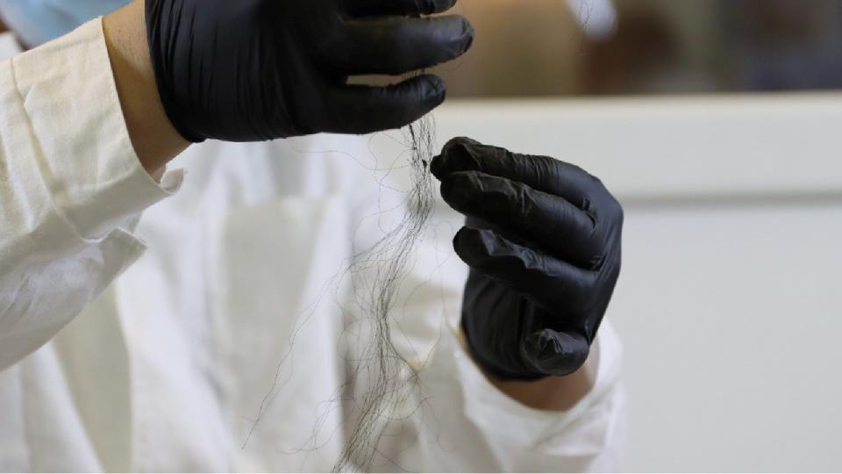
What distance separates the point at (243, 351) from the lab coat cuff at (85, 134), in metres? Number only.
0.292
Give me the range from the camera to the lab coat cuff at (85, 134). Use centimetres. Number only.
48.9
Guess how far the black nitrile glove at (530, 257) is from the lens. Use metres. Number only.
0.523
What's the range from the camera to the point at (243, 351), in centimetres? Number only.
75.3
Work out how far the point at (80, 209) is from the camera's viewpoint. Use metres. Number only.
0.493
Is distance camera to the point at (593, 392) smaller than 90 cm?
Yes.
